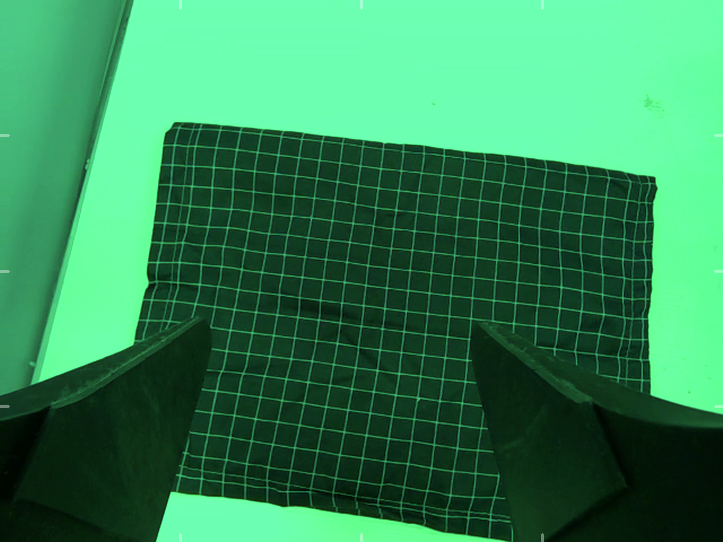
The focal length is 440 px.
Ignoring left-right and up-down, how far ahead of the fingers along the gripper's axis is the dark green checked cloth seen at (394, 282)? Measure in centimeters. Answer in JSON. {"result_cm": 13.7}
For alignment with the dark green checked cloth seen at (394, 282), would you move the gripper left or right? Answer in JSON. {"result": "right"}
